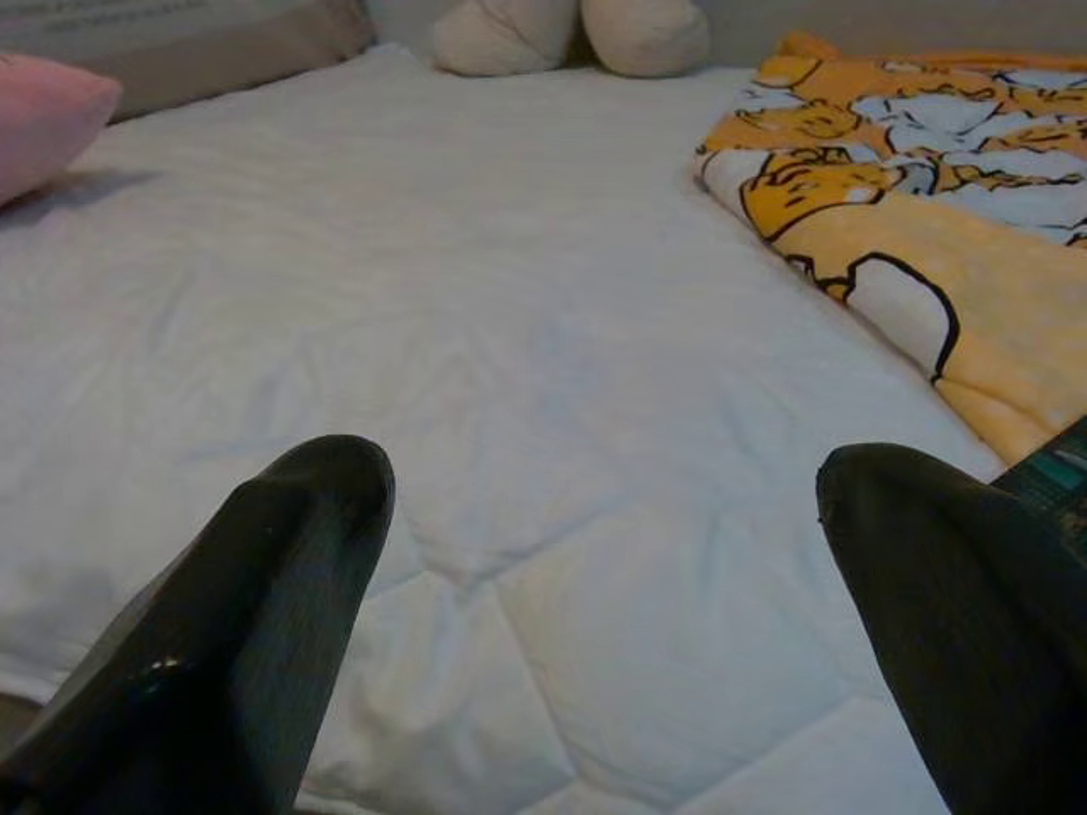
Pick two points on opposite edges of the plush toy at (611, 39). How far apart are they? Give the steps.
Real span ≈ 44.2 cm
Endpoints: (432, 39), (709, 39)
Span in pixels = 709 − 432 = 277 px
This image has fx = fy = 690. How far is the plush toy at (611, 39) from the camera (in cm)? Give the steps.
Depth = focal length × real span ÷ span in pixels = 690 × 44.2 ÷ 277 = 110.1 cm
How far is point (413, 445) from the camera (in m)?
0.368
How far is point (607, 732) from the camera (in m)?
0.258
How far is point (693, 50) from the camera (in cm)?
104.4
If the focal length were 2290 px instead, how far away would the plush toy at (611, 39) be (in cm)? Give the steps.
Depth = focal length × real span ÷ span in pixels = 2290 × 44.2 ÷ 277 = 365.4 cm
